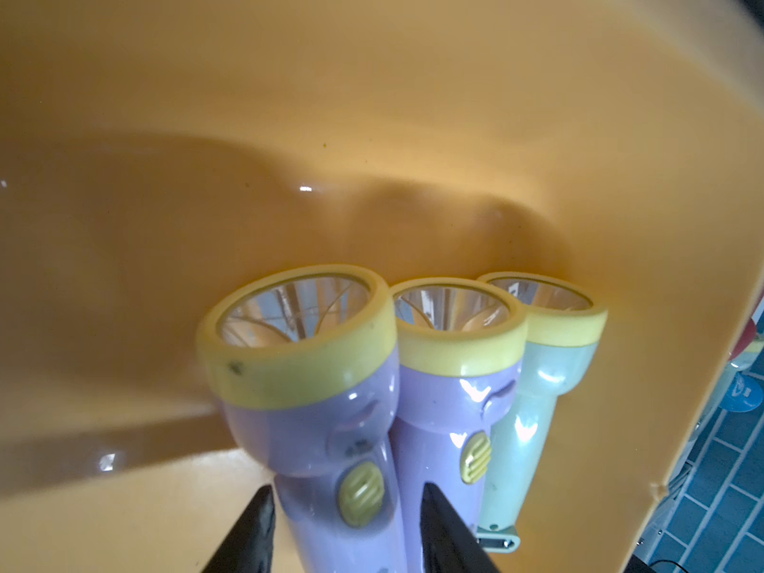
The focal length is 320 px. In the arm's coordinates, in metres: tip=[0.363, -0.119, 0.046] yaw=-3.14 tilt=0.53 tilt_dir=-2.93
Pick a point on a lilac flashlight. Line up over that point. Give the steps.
Lilac flashlight: at (298, 355)
Spot straight below the gripper: (347, 488)
Offset right in the image ~ -0.018 m
Offset up in the image ~ 0.052 m
Image right, in the arm's axes = (cos(yaw), sin(yaw)) = (cos(-3.14), sin(-3.14)) = (-1.000, -0.002)
Image up, in the arm's axes = (-sin(yaw), cos(yaw)) = (0.002, -1.000)
Move = offset right * image right + offset up * image up = -0.018 * (-1.000, -0.002) + 0.052 * (0.002, -1.000) = (0.018, -0.052) m
Goal = tip + move = (0.363, -0.119) + (0.018, -0.052) = (0.381, -0.171) m
Distance to move = sqrt(0.018**2 + (-0.052)**2) = 0.055 m
Already lined up (within 0.02 m)? 0.055 >= 0.02, so no
